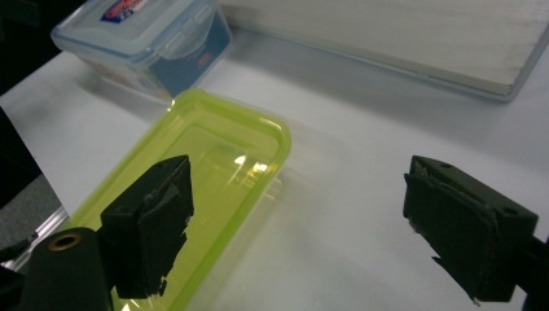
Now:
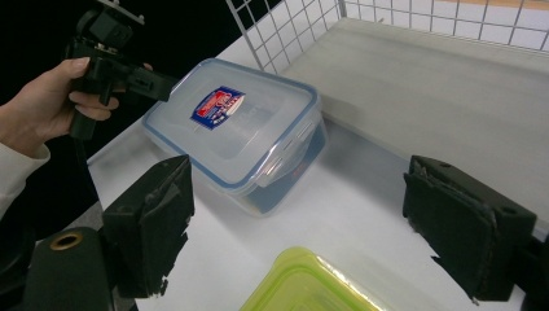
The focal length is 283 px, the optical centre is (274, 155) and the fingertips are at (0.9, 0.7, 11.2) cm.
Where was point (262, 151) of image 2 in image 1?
[162, 27]
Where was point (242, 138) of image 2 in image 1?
[145, 23]
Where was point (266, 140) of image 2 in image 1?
[166, 20]
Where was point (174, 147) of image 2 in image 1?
[83, 43]
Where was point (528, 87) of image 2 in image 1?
out of view
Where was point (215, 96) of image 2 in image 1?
[123, 1]
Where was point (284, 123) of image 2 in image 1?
[182, 6]
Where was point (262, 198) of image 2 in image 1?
[168, 78]
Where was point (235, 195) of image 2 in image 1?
[137, 65]
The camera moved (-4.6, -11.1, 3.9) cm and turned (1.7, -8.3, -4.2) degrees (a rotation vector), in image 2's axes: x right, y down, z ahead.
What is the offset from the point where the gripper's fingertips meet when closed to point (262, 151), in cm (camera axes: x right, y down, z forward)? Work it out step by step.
Same point in image 1: (162, 27)
Lens distortion: small
Corrected for the turn = (162, 27) rotated by (-1.7, 8.3, 4.2) degrees = (217, 36)
Disparity in y = 36 - 151 = -115 px
Pixels from centre = 36 - 155 = -119 px
Depth = (focal length × move down - pixels from centre × move ahead) / disparity = (283 × (-11.1) - (-119) × 3.9) / (-115) = (-3141.3 - (-464.1)) / (-115) = -2677.2 / (-115) = 23.3 cm
Right of the camera = (x - centre x) × depth / focal length = (262 - 274) × 23.3 / 283 = -1.0 cm
Down from the camera = (y - centre y) × depth / focal length = (151 - 155) × 23.3 / 283 = -0.3 cm
Offset = (right, down, depth) - fingertips = (-1.0, -0.3, 23.3) - (0.9, 0.7, 11.2) = (-1.9, -1.0, 12.1) cm
Between the fingers? no
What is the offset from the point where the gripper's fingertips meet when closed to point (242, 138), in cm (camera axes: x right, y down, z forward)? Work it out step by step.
Same point in image 1: (145, 23)
Lens distortion: small
Corrected for the turn = (145, 23) rotated by (-1.7, 8.3, 4.2) degrees = (202, 32)
Disparity in y = 32 - 138 = -106 px
Pixels from centre = 32 - 155 = -123 px
Depth = (focal length × move down - pixels from centre × move ahead) / disparity = (283 × (-11.1) - (-123) × 3.9) / (-106) = (-3141.3 - (-479.7)) / (-106) = -2661.6 / (-106) = 25.1 cm
Right of the camera = (x - centre x) × depth / focal length = (242 - 274) × 25.1 / 283 = -2.8 cm
Down from the camera = (y - centre y) × depth / focal length = (138 - 155) × 25.1 / 283 = -1.5 cm
Offset = (right, down, depth) - fingertips = (-2.8, -1.5, 25.1) - (0.9, 0.7, 11.2) = (-3.7, -2.2, 13.9) cm
Between the fingers? no
